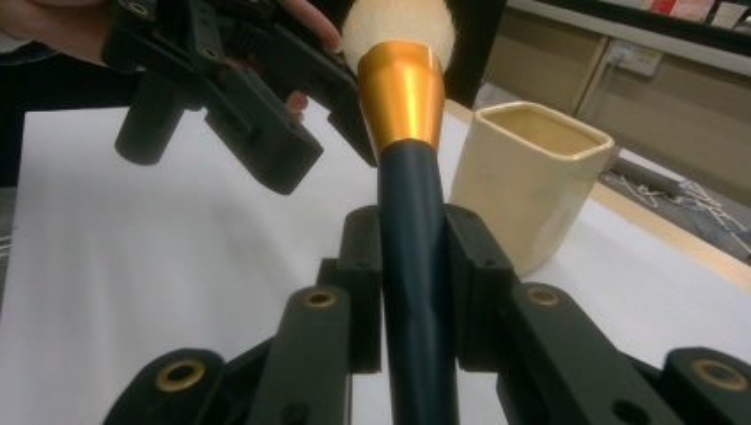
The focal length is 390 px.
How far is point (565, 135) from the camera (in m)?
0.291
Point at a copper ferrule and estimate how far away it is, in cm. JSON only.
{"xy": [399, 71], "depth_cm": 10.4}
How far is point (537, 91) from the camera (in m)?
1.567
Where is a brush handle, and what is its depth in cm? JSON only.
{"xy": [410, 193], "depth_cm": 9.0}
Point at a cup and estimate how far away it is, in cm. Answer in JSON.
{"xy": [535, 154], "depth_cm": 23.4}
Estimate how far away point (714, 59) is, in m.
1.115
